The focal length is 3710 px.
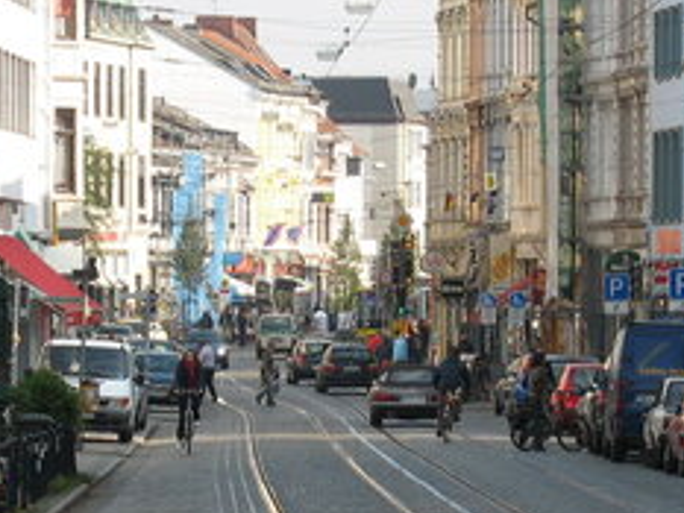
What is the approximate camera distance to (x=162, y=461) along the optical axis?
190ft

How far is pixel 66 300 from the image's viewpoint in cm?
7664

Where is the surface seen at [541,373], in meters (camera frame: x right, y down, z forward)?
(3.45, 2.03, 64.04)

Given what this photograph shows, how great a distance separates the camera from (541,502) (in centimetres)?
4347

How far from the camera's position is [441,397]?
6906 centimetres

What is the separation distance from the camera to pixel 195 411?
63.7 m

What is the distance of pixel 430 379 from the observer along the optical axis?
77.8m

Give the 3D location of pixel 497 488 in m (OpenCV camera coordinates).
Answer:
(1.99, 2.97, 47.45)

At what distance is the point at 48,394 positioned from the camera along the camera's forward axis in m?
47.3

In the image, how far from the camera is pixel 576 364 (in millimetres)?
69893

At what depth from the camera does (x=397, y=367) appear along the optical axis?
257 ft

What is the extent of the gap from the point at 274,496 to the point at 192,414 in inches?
736

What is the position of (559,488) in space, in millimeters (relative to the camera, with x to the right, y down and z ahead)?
(2801, 2990, 47806)
